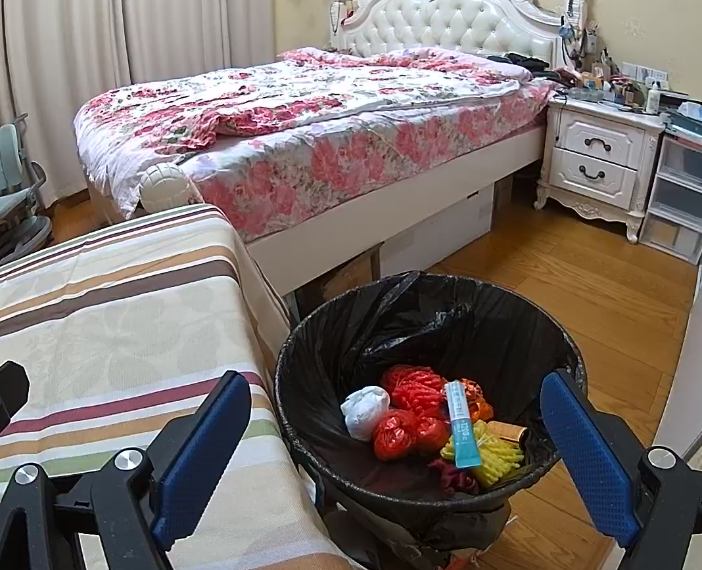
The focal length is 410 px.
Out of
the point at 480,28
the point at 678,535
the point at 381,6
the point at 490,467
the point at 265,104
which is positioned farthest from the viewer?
the point at 381,6

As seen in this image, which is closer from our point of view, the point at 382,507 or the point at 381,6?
the point at 382,507

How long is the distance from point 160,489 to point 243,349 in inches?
8.64

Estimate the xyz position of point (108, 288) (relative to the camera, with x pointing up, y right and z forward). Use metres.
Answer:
(-0.006, -0.241, 0.349)

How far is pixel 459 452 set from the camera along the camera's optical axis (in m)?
0.34

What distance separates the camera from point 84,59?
2.01 metres

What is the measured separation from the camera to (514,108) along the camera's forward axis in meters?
1.36

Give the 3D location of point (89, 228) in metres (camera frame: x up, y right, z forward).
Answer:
(0.318, -1.616, 2.091)

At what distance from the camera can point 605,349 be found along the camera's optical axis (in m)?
1.04

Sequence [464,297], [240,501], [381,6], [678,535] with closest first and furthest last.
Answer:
[678,535], [240,501], [464,297], [381,6]

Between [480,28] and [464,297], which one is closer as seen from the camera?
[464,297]

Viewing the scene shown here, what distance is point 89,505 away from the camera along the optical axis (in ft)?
0.20

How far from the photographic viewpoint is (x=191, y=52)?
253.7 cm

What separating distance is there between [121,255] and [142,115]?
3.507ft

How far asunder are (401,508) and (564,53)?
2170 mm

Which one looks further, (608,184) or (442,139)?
(608,184)

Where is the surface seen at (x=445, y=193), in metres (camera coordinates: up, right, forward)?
(0.302, 0.307, 1.284)

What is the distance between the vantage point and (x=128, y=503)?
6.0 centimetres

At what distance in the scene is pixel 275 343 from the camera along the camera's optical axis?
51.7 centimetres

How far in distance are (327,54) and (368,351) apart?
2.36 m

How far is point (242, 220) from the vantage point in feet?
2.68

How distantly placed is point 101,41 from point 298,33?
1.70m

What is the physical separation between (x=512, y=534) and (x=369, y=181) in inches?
35.40
